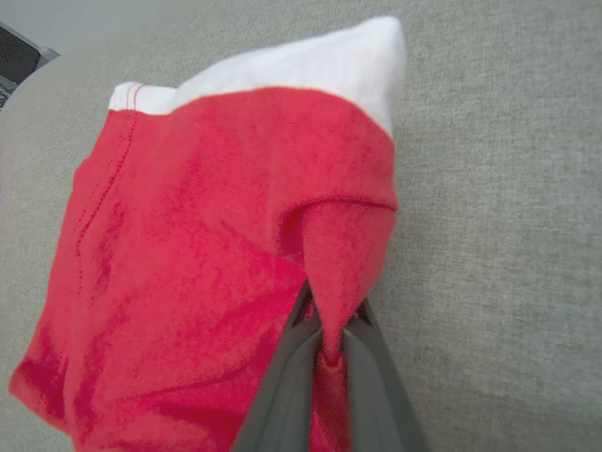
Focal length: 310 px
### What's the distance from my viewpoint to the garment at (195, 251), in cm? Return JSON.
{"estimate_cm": 12.7}

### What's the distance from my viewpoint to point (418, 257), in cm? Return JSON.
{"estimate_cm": 11.1}

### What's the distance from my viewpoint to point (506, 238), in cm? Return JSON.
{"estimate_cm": 9.9}

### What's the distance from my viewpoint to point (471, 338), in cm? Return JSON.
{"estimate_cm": 9.6}

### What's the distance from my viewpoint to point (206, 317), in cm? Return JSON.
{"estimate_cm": 12.1}

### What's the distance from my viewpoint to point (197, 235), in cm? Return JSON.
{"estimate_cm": 12.7}

